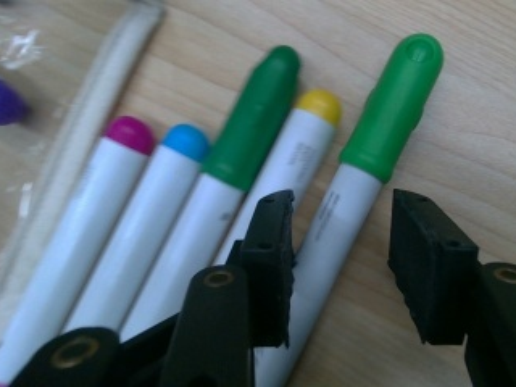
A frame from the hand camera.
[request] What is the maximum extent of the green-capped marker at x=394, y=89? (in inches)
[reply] 2 in.
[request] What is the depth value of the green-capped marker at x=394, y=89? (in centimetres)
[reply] 11 cm.
